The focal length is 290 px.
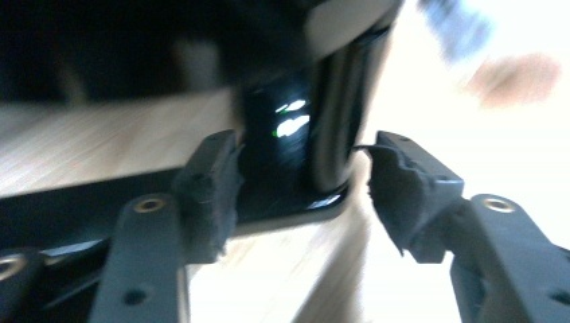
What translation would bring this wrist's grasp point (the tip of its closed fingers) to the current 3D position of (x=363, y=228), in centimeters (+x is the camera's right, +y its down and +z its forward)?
(2.1, 2.4, 0.1)

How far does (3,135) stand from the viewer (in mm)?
139

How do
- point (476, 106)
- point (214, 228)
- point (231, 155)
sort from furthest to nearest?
1. point (476, 106)
2. point (231, 155)
3. point (214, 228)

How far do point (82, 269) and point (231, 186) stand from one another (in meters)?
0.044

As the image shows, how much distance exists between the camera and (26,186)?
0.408 ft

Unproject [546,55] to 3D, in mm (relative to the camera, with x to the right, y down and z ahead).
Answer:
(144, -59, 160)

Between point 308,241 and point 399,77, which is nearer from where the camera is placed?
point 308,241

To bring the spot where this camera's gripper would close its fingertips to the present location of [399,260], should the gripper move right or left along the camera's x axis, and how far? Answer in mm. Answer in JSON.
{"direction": "right", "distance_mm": 32}

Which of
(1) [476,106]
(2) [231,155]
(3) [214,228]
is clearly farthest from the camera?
(1) [476,106]

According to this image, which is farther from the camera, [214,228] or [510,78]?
[510,78]

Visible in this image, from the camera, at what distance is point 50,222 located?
100mm

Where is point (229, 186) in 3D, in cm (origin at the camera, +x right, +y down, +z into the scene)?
(-1.8, 0.8, 9.2)

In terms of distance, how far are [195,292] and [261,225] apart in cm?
3.3

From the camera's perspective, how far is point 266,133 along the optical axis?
121 mm

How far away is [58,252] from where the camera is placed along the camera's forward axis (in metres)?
0.094

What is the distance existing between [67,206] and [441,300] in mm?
135

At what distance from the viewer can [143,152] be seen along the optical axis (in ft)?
0.434

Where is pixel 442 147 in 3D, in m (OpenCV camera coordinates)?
(0.071, -0.007, 0.131)

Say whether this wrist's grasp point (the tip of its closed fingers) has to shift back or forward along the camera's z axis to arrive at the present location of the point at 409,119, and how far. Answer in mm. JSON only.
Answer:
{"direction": "forward", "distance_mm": 28}

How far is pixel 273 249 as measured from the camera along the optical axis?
0.109m

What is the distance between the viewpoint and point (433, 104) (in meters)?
0.144

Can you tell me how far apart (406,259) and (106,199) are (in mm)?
111

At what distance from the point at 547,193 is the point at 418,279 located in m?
0.069

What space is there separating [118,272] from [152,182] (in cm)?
5.9

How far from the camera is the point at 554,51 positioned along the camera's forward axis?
16.2 centimetres

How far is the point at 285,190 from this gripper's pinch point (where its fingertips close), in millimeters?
16

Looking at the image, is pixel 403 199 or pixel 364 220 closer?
pixel 403 199
